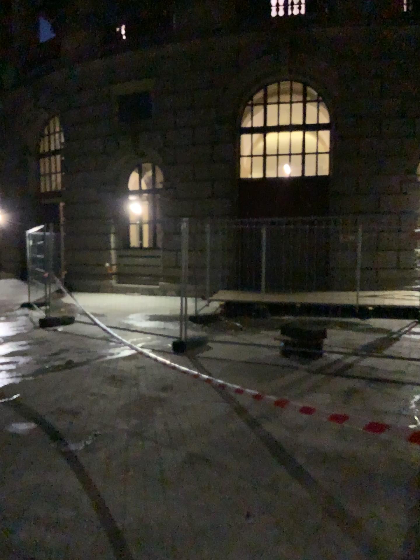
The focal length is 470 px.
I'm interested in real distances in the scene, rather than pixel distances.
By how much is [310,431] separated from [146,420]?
1.39 metres

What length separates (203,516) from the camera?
2576mm

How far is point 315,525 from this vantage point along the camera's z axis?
99.3 inches

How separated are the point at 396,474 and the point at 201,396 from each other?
214cm

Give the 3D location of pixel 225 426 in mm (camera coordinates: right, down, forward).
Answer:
(135, 1276, 3918)

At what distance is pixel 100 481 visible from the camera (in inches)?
115

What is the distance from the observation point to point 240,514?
2.61 m

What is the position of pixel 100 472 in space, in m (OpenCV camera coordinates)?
(-0.70, 1.29, 3.04)

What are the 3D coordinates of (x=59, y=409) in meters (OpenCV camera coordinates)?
(-1.36, 1.22, 4.23)

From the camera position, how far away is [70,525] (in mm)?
2461

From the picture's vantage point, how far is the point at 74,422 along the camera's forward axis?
3.92m

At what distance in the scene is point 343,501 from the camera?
9.07 feet

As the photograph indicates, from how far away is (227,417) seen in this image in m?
4.13

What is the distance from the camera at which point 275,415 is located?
4227mm
